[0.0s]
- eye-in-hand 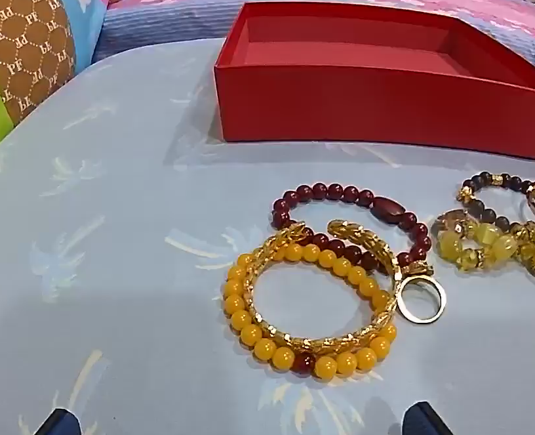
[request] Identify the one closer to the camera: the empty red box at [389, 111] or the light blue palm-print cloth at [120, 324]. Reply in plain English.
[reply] The nearer to the camera, of the empty red box at [389, 111] and the light blue palm-print cloth at [120, 324], is the light blue palm-print cloth.
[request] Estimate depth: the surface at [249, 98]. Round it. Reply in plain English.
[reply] The surface at [249, 98] sits 22 centimeters from the camera.
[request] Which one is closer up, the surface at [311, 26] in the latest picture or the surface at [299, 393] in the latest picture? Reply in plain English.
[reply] Between the surface at [311, 26] in the latest picture and the surface at [299, 393] in the latest picture, the one more in the foreground is the surface at [299, 393] in the latest picture.
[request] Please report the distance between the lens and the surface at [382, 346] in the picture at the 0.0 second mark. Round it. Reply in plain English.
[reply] In camera coordinates, the surface at [382, 346] in the picture at the 0.0 second mark has a depth of 13 centimeters.
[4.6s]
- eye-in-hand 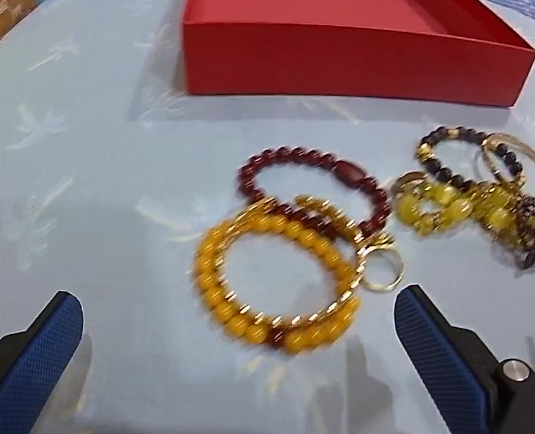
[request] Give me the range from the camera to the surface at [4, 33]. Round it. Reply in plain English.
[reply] The z-distance from the camera to the surface at [4, 33] is 29 centimeters.
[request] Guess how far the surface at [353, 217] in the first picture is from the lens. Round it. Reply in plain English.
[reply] The distance from the camera to the surface at [353, 217] in the first picture is 19 centimeters.
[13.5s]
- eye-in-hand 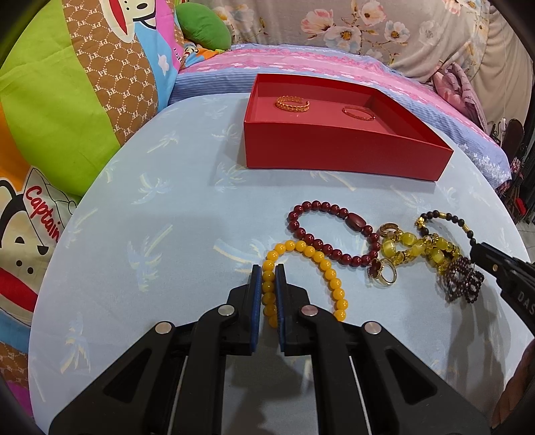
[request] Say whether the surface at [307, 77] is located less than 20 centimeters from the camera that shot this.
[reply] nope
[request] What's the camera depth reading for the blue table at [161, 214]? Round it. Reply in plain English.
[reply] In camera coordinates, the blue table at [161, 214] has a depth of 16 centimeters.
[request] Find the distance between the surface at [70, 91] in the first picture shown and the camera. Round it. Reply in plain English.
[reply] From where the picture was taken, the surface at [70, 91] in the first picture shown is about 35 centimeters away.
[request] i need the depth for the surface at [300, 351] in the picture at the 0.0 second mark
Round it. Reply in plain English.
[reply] The range from the camera to the surface at [300, 351] in the picture at the 0.0 second mark is 13 centimeters.
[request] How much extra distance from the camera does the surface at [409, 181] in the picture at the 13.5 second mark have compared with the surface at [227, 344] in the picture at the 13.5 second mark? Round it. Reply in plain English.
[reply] Compared with the surface at [227, 344] in the picture at the 13.5 second mark, the surface at [409, 181] in the picture at the 13.5 second mark is farther from the lens by 13 centimeters.
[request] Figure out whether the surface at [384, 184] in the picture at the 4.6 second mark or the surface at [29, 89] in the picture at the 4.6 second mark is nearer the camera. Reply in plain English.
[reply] In the depth comparison of the surface at [29, 89] in the picture at the 4.6 second mark and the surface at [384, 184] in the picture at the 4.6 second mark, the closer one is the surface at [384, 184] in the picture at the 4.6 second mark.
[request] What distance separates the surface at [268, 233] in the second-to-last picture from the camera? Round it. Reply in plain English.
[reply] The estimated depth of the surface at [268, 233] in the second-to-last picture from the camera is 17 centimeters.
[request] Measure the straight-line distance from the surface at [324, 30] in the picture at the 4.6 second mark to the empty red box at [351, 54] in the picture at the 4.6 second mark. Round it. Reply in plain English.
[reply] The surface at [324, 30] in the picture at the 4.6 second mark and the empty red box at [351, 54] in the picture at the 4.6 second mark sit about 2 centimeters from each other.
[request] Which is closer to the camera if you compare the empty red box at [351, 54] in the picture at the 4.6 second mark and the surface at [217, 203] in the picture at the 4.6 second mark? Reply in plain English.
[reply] Looking at the empty red box at [351, 54] in the picture at the 4.6 second mark and the surface at [217, 203] in the picture at the 4.6 second mark, the camera sits closer to the surface at [217, 203] in the picture at the 4.6 second mark.
